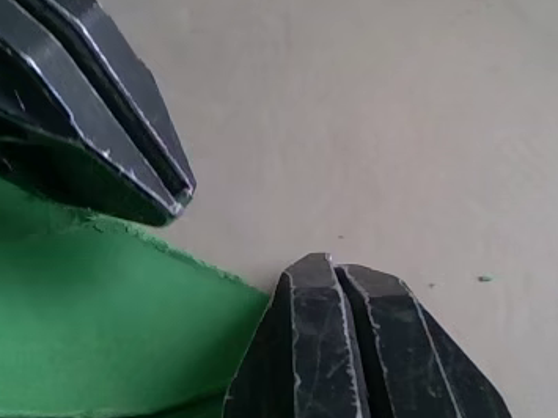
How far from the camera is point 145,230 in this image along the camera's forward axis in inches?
4.35

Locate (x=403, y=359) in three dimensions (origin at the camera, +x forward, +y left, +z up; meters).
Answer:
(0.068, -0.014, -0.017)

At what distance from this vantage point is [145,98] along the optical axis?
91 mm

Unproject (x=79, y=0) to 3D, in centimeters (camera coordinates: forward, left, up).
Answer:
(8.8, 2.9, 3.0)

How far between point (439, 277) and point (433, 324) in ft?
0.11

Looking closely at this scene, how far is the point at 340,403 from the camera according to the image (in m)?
0.06

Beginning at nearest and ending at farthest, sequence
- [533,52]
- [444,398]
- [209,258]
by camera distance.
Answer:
[444,398]
[209,258]
[533,52]

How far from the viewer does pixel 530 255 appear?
0.11 meters

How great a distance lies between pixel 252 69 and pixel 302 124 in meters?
0.02

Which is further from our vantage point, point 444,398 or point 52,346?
point 52,346

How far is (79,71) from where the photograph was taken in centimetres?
8.5

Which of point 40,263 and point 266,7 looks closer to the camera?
point 40,263

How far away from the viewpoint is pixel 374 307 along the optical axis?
0.08m

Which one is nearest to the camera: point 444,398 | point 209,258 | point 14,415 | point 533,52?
point 444,398

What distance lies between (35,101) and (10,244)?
0.100ft

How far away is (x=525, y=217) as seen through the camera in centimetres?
11.3

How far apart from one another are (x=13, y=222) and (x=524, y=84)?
106 mm

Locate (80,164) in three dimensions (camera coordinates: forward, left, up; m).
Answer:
(0.085, 0.027, 0.006)

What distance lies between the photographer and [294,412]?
0.06 m

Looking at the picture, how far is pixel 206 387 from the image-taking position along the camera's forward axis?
0.09 metres

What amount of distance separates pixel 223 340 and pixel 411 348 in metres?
0.04

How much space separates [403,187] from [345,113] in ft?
0.07
